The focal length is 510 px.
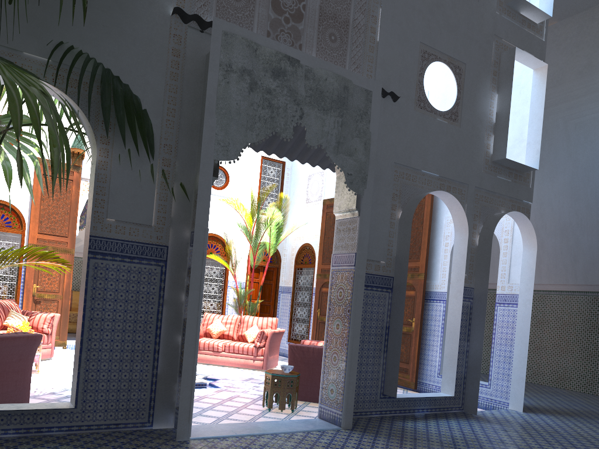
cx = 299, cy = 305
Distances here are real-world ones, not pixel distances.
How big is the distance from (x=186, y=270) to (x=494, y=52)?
3.46m

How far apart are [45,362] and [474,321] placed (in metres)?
4.72

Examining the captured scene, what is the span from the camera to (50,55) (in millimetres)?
2674

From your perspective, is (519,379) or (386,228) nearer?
(386,228)

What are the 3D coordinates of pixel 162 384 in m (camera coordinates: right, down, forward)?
(-0.83, 0.49, 3.12)

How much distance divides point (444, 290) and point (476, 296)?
125 centimetres

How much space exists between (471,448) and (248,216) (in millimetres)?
5247

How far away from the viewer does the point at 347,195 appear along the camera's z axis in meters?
3.58

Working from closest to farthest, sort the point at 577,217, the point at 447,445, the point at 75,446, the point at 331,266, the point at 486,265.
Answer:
the point at 75,446, the point at 447,445, the point at 331,266, the point at 486,265, the point at 577,217

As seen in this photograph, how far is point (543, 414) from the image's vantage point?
15.6 ft

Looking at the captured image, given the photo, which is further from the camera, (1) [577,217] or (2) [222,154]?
(1) [577,217]

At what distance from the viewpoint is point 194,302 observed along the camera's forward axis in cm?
289

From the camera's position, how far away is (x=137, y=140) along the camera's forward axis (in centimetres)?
295

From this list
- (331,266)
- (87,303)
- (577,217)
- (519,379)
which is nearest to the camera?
(87,303)

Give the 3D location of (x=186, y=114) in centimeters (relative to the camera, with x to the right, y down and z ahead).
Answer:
(-69, -116, 312)

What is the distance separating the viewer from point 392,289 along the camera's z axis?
4053 millimetres

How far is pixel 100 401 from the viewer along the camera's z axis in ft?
9.59

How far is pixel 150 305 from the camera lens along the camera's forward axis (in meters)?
3.05

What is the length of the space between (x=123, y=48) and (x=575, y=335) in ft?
20.9

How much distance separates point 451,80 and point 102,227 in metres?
4.72

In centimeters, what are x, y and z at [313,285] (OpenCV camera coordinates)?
(23, -32, 805)

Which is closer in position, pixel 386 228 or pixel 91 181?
pixel 91 181

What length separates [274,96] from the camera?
10.1 feet
